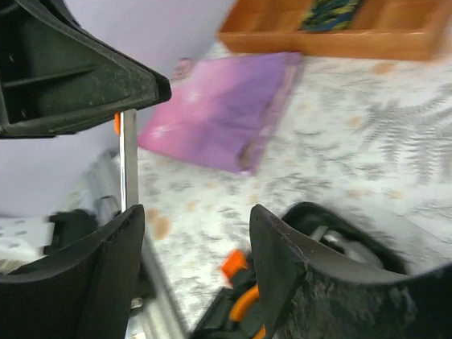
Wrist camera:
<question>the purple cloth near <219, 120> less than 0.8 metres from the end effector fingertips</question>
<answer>yes</answer>
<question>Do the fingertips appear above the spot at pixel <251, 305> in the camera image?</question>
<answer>yes</answer>
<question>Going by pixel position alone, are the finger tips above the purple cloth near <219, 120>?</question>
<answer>no</answer>
